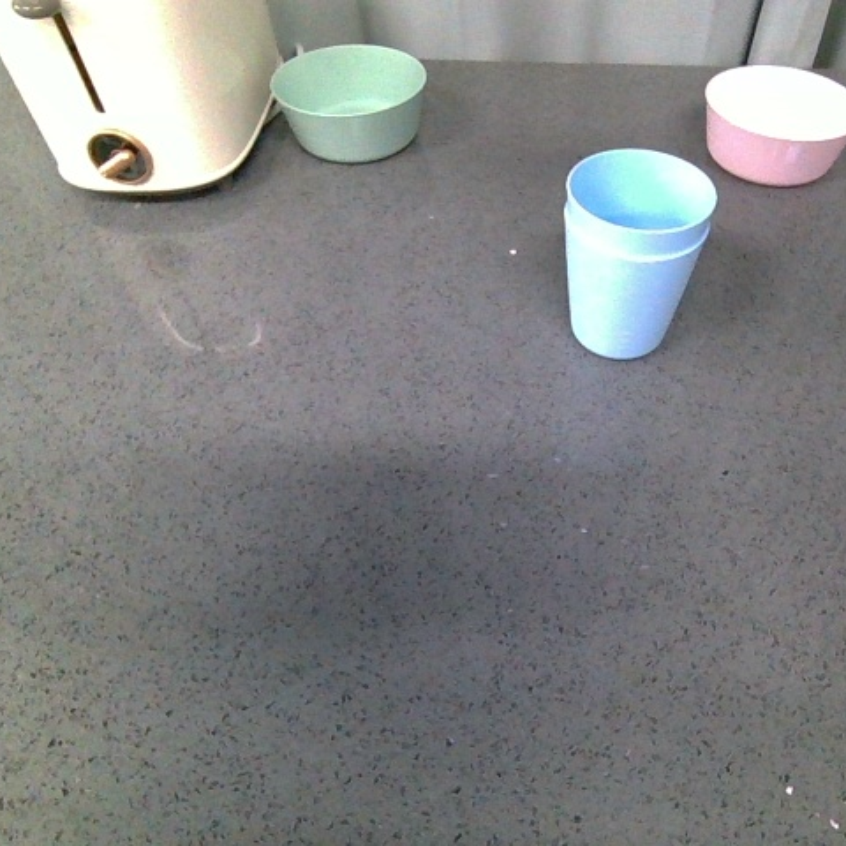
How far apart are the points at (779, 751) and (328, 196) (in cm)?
46.6
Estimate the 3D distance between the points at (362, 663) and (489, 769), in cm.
7.0
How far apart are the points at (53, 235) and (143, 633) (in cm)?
33.4
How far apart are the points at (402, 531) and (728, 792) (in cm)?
18.2
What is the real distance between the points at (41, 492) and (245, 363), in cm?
12.3
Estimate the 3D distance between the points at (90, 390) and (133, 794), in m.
0.230
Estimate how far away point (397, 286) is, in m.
0.460
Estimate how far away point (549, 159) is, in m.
0.555
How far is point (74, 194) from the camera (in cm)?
52.2
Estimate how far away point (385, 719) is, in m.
0.285
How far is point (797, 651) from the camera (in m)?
0.309
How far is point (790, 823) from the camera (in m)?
0.267
